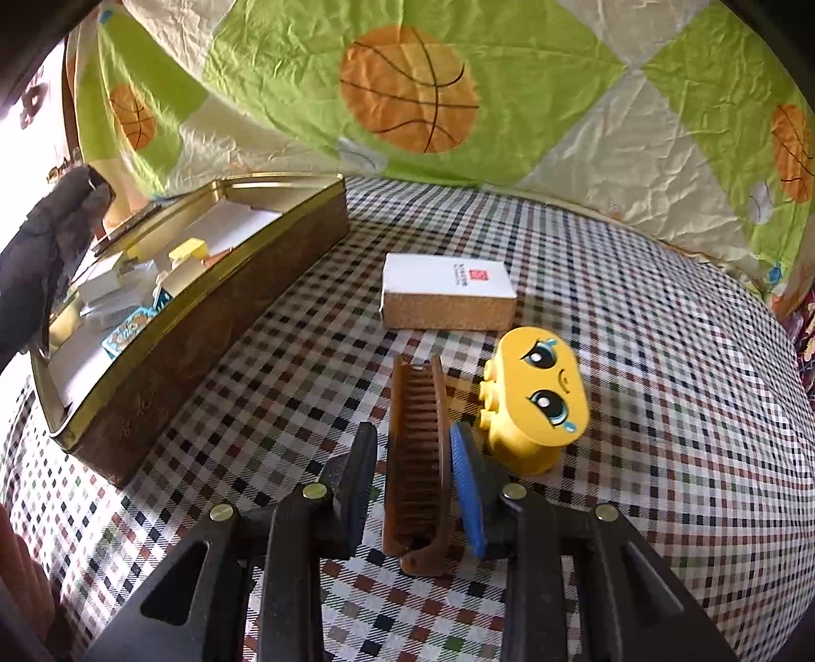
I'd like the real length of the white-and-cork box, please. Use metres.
0.074
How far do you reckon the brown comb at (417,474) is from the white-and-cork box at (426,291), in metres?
0.098
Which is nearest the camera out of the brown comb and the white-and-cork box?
brown comb
